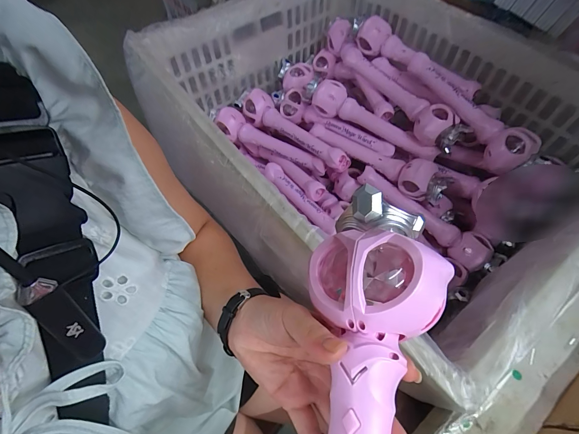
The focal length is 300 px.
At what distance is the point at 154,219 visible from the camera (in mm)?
190

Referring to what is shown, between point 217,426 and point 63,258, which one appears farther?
point 217,426

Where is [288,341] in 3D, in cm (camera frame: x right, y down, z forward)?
(-0.1, 9.2, 22.4)

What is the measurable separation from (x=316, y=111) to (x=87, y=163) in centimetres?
67.2

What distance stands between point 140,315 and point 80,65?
6.68 inches

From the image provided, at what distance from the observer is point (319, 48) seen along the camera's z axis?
33.67 inches

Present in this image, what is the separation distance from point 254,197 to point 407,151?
462 mm

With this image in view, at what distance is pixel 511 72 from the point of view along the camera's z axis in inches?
25.25

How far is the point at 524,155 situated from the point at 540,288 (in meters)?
0.346

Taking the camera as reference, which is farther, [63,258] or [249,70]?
[249,70]

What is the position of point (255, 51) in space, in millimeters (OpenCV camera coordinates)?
(-86, -425, 777)

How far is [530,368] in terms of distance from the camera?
1.111 feet

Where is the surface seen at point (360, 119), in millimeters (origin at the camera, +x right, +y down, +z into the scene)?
(177, -243, 757)

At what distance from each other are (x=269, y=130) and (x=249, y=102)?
0.298 feet

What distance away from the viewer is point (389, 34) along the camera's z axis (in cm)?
74.1

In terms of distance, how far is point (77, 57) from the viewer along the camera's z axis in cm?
15.4

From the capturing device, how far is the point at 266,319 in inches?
9.27

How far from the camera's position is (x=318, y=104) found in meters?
0.739

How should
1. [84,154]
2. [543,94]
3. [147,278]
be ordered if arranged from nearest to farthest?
[84,154] < [147,278] < [543,94]

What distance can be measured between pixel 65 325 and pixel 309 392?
0.170 metres

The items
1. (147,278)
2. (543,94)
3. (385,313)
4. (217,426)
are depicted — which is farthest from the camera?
(543,94)

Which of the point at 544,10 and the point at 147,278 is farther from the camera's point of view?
the point at 544,10

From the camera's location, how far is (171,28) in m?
0.627
